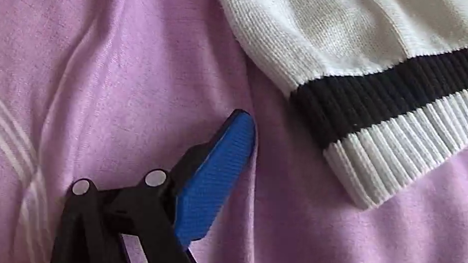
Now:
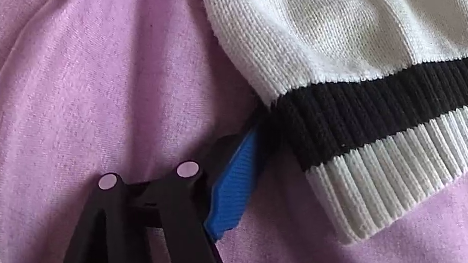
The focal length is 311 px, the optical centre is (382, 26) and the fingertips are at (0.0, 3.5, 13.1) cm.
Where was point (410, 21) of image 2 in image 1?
[403, 21]
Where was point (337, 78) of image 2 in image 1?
[344, 73]
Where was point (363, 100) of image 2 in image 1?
[368, 89]
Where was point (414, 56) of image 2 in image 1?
[408, 51]
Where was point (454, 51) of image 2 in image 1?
[444, 46]
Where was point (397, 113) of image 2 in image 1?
[397, 99]
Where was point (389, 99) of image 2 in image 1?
[389, 88]
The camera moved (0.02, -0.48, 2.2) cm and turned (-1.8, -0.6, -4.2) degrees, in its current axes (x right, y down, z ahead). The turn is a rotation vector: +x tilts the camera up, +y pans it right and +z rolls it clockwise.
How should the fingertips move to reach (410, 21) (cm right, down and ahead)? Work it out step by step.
Match in image 1: (403, 21)
Lens distortion: small
Without the rotation = (403, 21) rotated by (1.8, 0.6, 4.2) degrees = (407, 13)
Shift in y = 13 - 21 = -8 px, too small to triangulate
Estimated depth ≈ 15.2 cm
Right of the camera = (x - centre x) × depth / focal length = (410 - 382) × 15.2 / 311 = 1.4 cm
Down from the camera = (y - centre y) × depth / focal length = (21 - 26) × 15.2 / 311 = -0.2 cm
Offset = (right, down, depth) - fingertips = (1.4, -0.2, 15.2) - (0.0, 3.5, 13.1) = (1.4, -3.7, 2.1) cm
If I closed now, would that point be between the fingertips? no
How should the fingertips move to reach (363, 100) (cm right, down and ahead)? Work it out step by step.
Match in image 1: (368, 89)
Lens distortion: small
Without the rotation = (368, 89) rotated by (1.8, 0.6, 4.2) degrees = (367, 78)
Shift in y = 78 - 100 = -22 px
Pixels from centre = 78 - 26 = 52 px
Depth = (focal length × move down - pixels from centre × move ahead) / shift = (311 × (-0.48) - 52 × 2.2) / (-22) = (-149.28 - 114.4) / (-22) = -263.68 / (-22) = 12.0 cm
Right of the camera = (x - centre x) × depth / focal length = (363 - 382) × 12.0 / 311 = -0.7 cm
Down from the camera = (y - centre y) × depth / focal length = (100 - 26) × 12.0 / 311 = 2.9 cm
Offset = (right, down, depth) - fingertips = (-0.7, 2.9, 12.0) - (0.0, 3.5, 13.1) = (-0.7, -0.6, -1.1) cm
If I closed now, would that point be between the fingertips? yes
